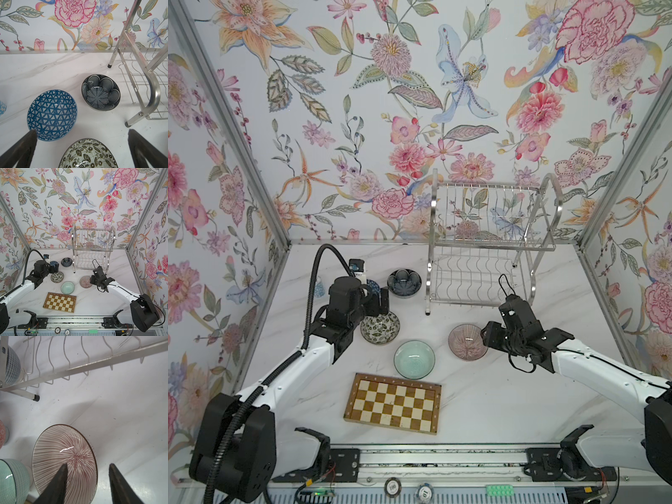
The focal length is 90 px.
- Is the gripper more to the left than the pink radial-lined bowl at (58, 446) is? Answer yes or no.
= No.
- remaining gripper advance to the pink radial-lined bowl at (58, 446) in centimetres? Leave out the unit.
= 7.3
